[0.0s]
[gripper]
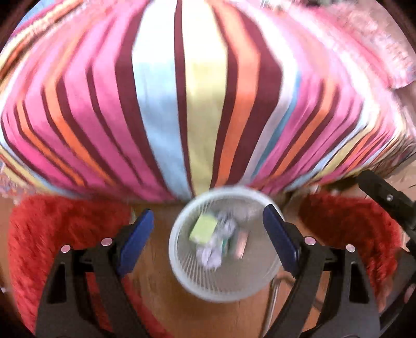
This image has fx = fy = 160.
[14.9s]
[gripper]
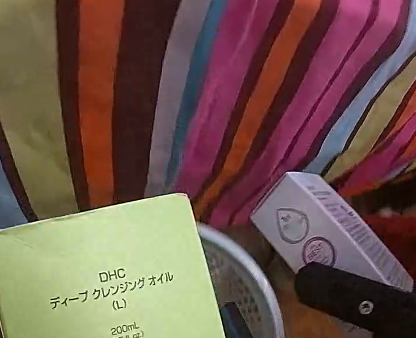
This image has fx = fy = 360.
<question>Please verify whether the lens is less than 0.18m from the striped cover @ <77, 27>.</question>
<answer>yes</answer>
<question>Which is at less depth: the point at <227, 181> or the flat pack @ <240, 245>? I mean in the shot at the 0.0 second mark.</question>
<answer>the point at <227, 181></answer>
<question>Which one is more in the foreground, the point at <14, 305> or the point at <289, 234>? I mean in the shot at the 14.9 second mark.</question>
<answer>the point at <14, 305></answer>
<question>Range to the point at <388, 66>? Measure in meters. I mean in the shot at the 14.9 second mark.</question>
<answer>0.225m</answer>
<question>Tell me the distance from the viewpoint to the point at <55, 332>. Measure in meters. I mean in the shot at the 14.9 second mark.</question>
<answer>0.066m</answer>
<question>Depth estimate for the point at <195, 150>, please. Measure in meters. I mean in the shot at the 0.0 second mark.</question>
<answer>0.175m</answer>
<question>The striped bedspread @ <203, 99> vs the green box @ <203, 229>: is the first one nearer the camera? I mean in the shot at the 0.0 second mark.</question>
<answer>yes</answer>
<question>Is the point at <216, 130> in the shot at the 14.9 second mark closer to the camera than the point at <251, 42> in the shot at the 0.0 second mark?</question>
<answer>no</answer>
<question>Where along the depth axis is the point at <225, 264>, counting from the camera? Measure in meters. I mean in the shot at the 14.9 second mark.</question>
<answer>0.347m</answer>
